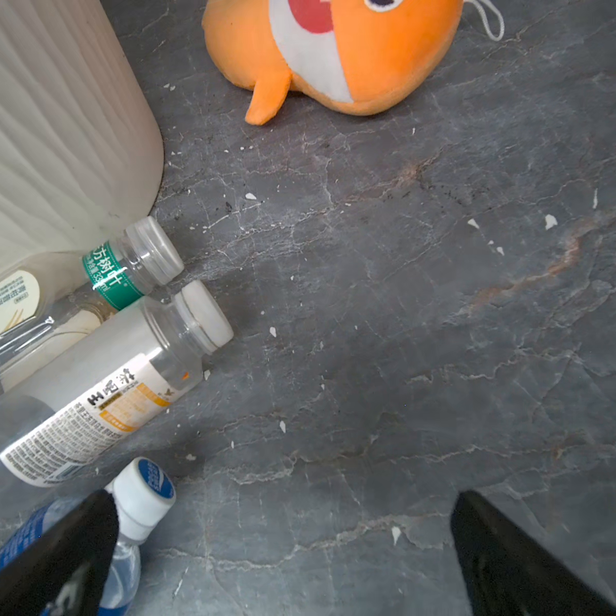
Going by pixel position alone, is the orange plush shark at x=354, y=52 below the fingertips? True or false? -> False.
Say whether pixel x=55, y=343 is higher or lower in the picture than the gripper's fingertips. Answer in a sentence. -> Pixel x=55, y=343 is higher in the picture.
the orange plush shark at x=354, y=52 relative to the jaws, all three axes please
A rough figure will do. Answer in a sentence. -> That's 44 mm to the right, 123 mm up and 189 mm forward.
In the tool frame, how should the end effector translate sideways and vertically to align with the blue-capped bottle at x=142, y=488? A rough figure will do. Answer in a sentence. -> Aligning the claw with the blue-capped bottle at x=142, y=488 in the gripper frame takes 67 mm to the left and 59 mm down.
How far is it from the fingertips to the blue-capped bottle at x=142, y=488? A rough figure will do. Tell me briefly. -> 102 mm away.
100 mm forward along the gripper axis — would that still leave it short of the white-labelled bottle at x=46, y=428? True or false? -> False
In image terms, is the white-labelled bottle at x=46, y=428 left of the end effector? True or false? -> True
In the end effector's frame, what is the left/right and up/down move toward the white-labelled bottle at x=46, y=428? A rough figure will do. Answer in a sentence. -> Aligning the claw with the white-labelled bottle at x=46, y=428 in the gripper frame takes 117 mm to the left and 40 mm down.
